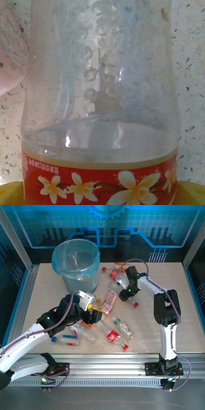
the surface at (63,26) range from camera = 0.111 m
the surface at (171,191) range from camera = 0.079 m
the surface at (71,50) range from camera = 0.111 m
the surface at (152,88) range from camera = 0.116 m
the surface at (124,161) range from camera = 0.065 m
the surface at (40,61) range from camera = 0.116 m
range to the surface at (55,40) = 0.112 m
